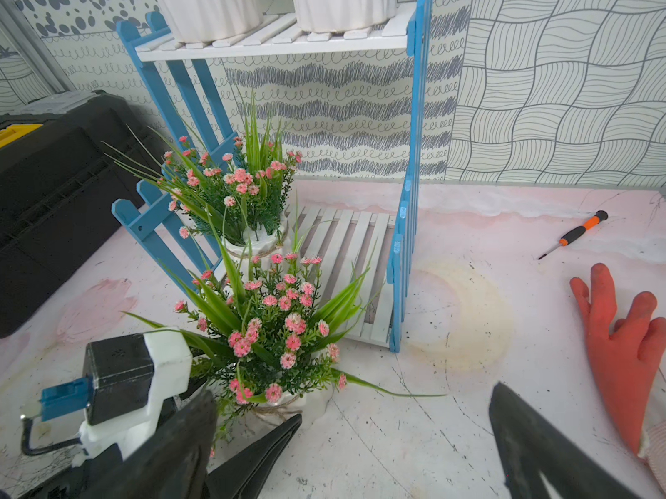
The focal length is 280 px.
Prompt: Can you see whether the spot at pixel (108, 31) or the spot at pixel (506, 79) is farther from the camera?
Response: The spot at pixel (108, 31).

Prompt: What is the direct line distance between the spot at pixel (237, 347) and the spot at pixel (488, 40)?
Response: ~492 mm.

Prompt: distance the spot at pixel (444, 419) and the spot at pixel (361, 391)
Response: ~89 mm.

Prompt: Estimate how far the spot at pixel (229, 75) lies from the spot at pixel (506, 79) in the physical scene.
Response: ~475 mm.

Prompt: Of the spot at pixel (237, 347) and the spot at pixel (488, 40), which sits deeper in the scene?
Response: The spot at pixel (488, 40).

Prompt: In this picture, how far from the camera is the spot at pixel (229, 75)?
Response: ~522 mm.

